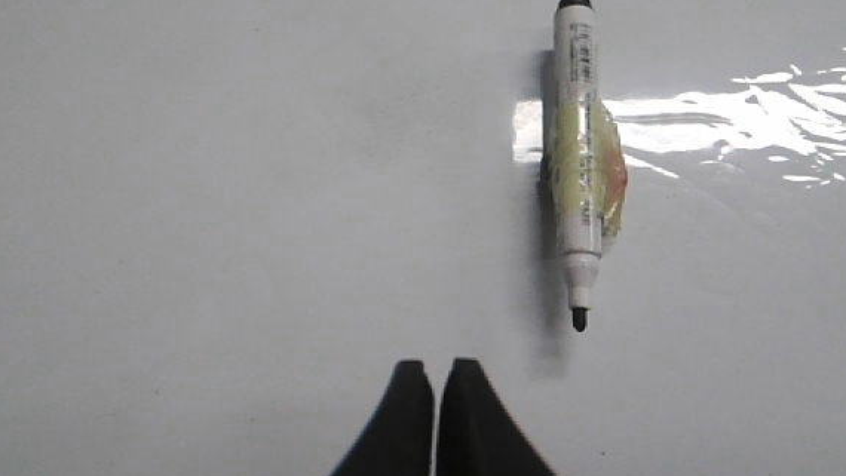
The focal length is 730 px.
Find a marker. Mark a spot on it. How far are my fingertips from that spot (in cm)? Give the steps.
Where the fingertips would meet: at (434, 412), depth ≈ 11.6 cm
Marker: at (582, 144), depth ≈ 24.7 cm
Ahead = object depth - fingertip depth = 24.7 - 11.6 = 13.1 cm
Right of the fingertips ≈ 4.9 cm
Down from the fingertips ≈ -5.3 cm
Straight-line distance = √(ahead² + right² + down²) = √(13.1² + 4.9² + (-5.3)²) = 15.0 cm
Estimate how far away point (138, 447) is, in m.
0.248
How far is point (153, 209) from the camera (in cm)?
27.8
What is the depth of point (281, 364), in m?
0.257
